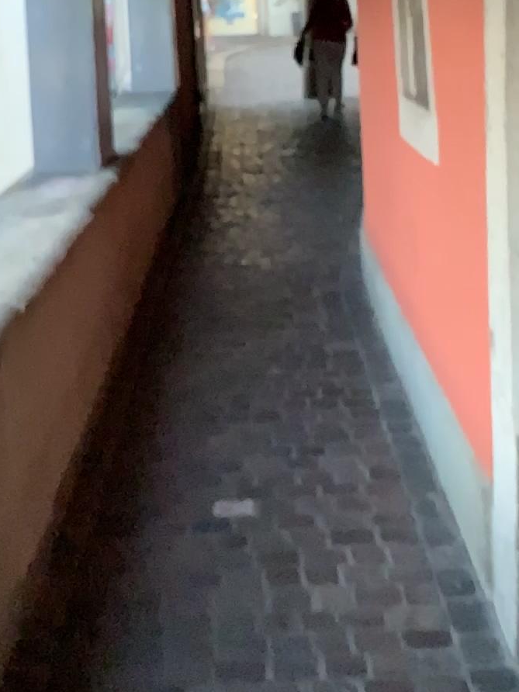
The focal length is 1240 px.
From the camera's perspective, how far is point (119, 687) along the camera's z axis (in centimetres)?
250

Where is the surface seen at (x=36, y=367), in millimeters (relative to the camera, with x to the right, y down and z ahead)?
(-540, 51, 3043)

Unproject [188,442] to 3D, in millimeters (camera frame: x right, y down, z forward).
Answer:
(-207, 279, 3682)

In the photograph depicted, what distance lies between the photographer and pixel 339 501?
3265 millimetres

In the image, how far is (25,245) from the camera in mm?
3490

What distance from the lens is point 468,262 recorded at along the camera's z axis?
2882 millimetres

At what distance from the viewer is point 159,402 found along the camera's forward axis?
4.01m

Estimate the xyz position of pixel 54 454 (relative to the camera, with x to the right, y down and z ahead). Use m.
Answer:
(-0.50, 0.26, 3.10)

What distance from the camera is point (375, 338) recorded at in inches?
178

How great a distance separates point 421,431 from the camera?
11.1 ft

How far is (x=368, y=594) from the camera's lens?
110 inches

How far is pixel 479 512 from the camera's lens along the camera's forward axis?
2962mm
